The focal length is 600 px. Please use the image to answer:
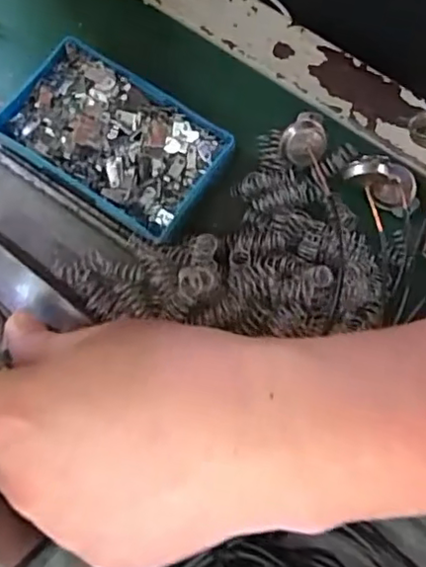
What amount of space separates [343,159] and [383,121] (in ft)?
0.12

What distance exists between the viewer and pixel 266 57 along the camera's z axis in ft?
1.10

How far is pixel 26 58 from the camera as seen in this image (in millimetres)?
355

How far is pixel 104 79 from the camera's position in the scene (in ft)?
1.07

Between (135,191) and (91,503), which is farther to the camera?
(135,191)

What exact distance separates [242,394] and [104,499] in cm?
5.3

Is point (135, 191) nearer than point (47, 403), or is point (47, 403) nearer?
point (47, 403)

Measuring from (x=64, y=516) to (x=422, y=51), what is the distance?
269 mm

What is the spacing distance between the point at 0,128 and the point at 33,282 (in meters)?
0.10

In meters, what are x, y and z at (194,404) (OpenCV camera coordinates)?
(-0.005, 0.033, 0.187)

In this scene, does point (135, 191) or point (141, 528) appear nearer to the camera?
point (141, 528)

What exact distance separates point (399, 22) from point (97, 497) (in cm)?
26.7

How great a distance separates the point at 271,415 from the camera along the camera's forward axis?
0.18 metres

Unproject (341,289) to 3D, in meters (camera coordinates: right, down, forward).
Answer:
(0.067, 0.001, 0.308)

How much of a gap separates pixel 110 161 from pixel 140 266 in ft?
0.23

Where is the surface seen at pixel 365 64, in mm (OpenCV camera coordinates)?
(91, -132, 333)

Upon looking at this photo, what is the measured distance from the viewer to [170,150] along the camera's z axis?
1.074 feet

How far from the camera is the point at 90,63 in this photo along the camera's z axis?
326mm

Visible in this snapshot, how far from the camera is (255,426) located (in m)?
0.18

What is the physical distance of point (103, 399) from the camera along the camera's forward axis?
196mm

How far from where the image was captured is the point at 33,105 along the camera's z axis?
32.7 cm
